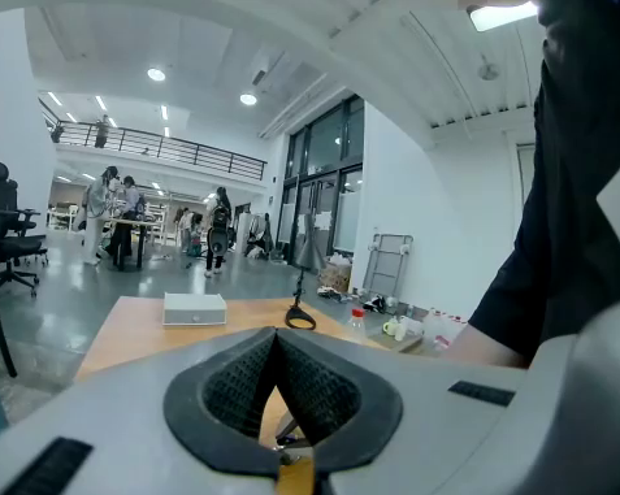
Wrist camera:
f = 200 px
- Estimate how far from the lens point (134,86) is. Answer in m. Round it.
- Approximately 2.6 metres.
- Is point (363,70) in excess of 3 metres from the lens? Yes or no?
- No.
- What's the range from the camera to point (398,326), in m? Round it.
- The camera is 2.2 metres from point (398,326).
